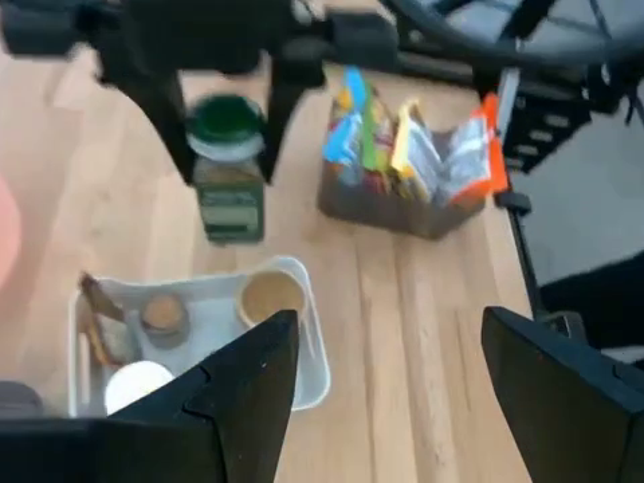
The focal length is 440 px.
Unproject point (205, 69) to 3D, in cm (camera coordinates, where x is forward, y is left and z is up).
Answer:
(17.1, 4.5, 6.7)

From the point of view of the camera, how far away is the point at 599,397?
6.1 centimetres

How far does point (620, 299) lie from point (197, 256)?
0.89 metres

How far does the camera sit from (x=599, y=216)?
1.83 metres

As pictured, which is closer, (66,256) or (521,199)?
(66,256)

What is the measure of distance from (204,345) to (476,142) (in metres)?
0.37

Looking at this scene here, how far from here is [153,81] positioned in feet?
0.71

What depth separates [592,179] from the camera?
1.93 metres

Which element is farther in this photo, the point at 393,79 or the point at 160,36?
the point at 393,79

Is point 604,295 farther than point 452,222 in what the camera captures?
Yes

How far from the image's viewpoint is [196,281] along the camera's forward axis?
1.408ft

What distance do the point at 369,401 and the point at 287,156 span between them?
314mm

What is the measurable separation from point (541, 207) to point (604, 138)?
67.0 cm

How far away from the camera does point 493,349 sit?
9.9 cm

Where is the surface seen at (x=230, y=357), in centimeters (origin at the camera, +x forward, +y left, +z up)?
(7.9, 1.6, -2.1)

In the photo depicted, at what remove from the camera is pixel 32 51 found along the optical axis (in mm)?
201

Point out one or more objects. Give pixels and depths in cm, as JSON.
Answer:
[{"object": "green lid", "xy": [227, 124], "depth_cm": 24.7}]

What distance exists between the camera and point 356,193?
480mm
